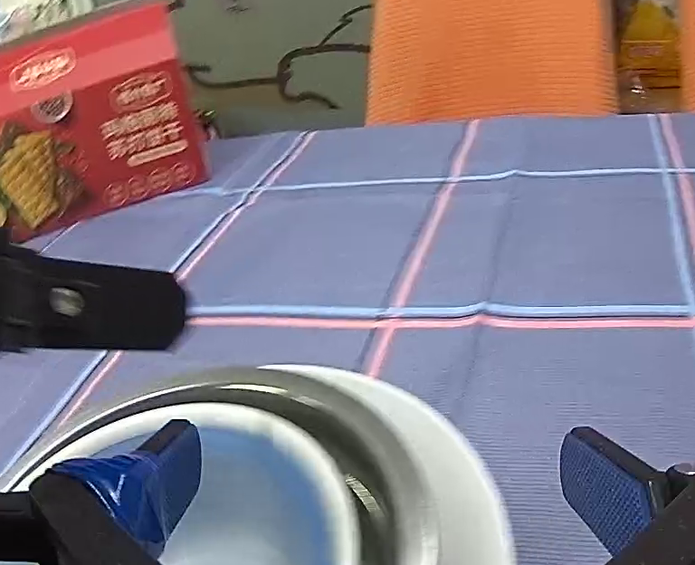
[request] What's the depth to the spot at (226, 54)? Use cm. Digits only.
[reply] 164.4
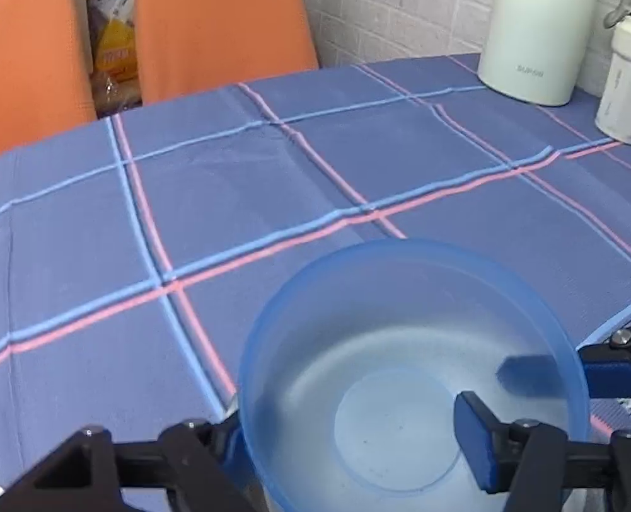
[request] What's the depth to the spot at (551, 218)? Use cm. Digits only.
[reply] 33.1
